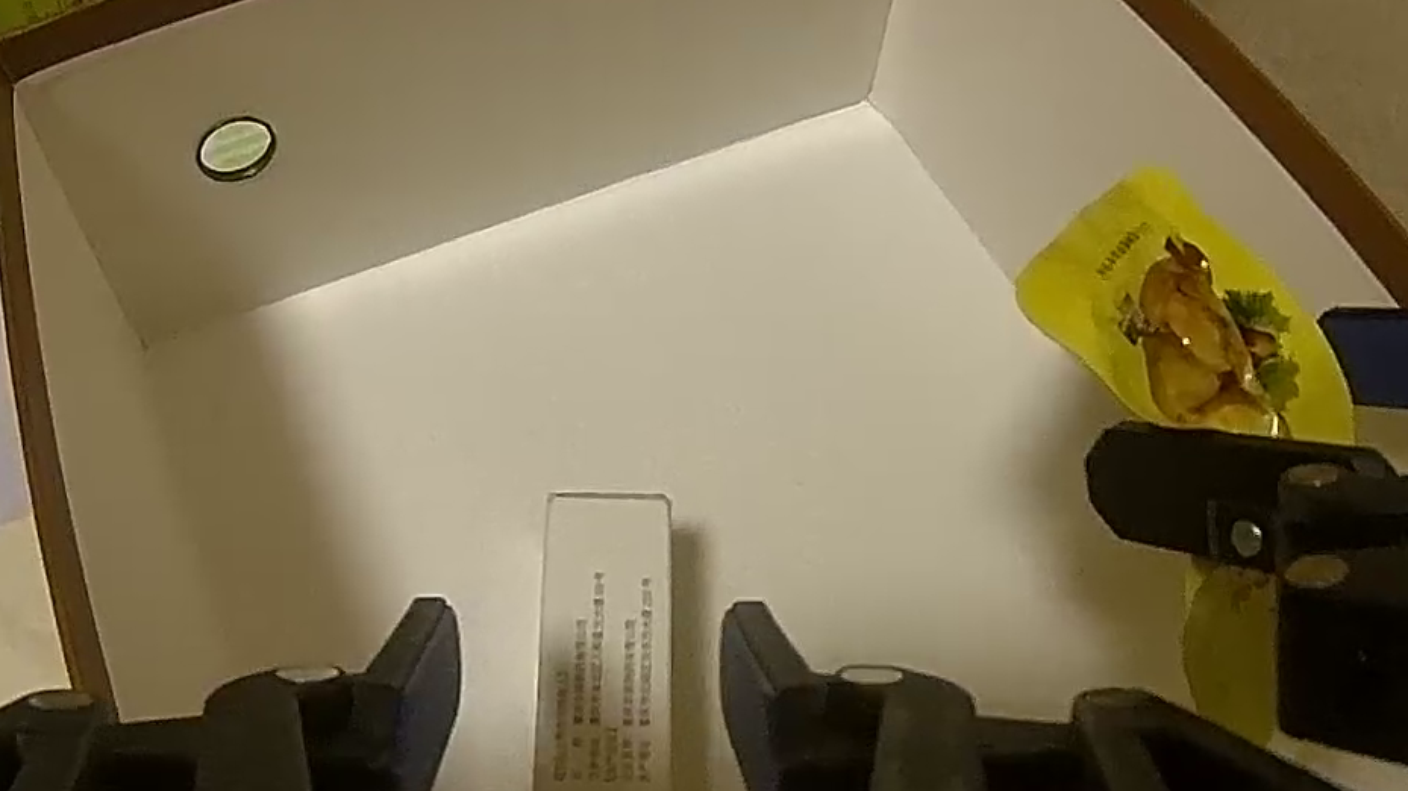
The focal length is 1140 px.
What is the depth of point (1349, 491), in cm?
11.4
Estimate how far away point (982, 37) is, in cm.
29.3
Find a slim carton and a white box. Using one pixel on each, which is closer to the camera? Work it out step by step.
Slim carton: pixel (610, 606), depth ≈ 22.7 cm
White box: pixel (473, 121), depth ≈ 29.2 cm
Compare the depths: 22.7 < 29.2
Closer to the camera: slim carton
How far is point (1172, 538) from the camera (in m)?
0.151
